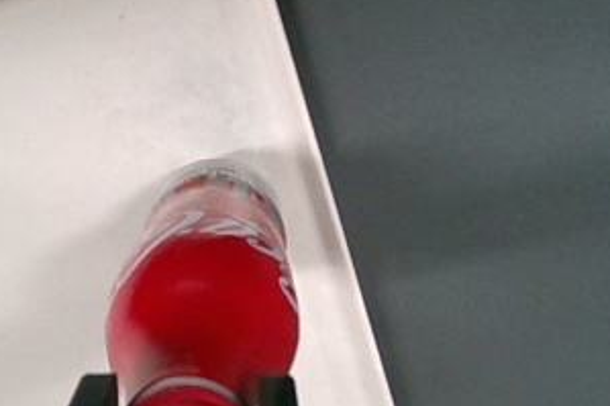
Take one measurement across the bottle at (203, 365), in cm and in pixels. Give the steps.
Real span ≈ 4.1 cm
Opposite edges: (113, 365), (288, 365)
Span in the image = 288 − 113 = 175 px
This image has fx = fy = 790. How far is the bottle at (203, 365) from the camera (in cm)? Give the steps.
Distance = focal length × real span ÷ span in the image = 790 × 4.1 ÷ 175 = 18.5 cm
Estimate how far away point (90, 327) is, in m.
0.338
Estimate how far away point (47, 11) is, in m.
0.314
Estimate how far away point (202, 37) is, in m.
0.314
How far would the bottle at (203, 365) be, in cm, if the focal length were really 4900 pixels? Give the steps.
Distance = focal length × real span ÷ span in the image = 4900 × 4.1 ÷ 175 = 114.8 cm
